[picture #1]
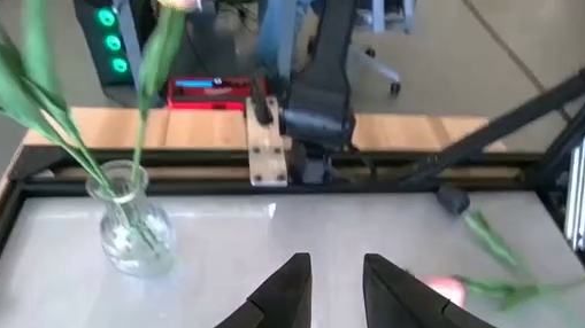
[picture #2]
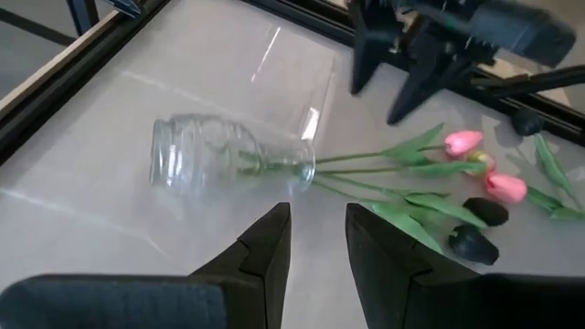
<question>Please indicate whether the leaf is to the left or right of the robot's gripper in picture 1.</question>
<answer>left</answer>
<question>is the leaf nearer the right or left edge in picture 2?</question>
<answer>right</answer>
